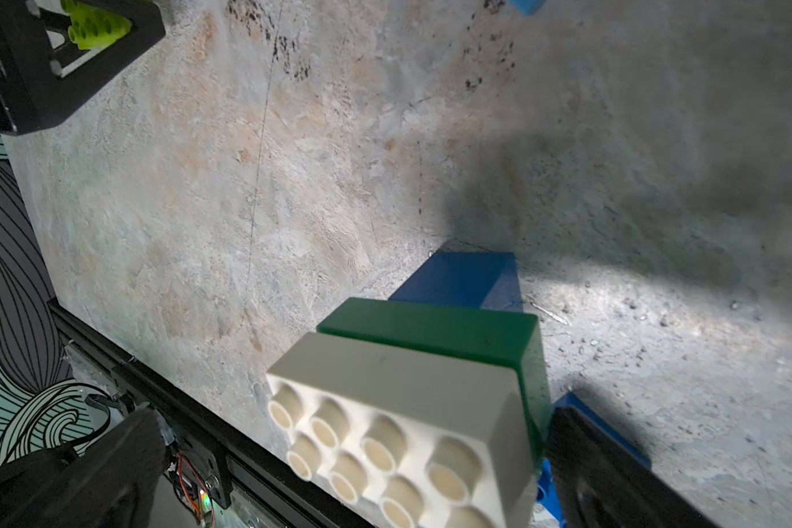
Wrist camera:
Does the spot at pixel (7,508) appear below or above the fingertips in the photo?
below
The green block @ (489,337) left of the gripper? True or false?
false
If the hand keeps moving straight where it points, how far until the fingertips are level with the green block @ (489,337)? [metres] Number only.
0.011
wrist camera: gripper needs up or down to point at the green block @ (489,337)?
up
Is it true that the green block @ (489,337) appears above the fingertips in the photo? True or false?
true
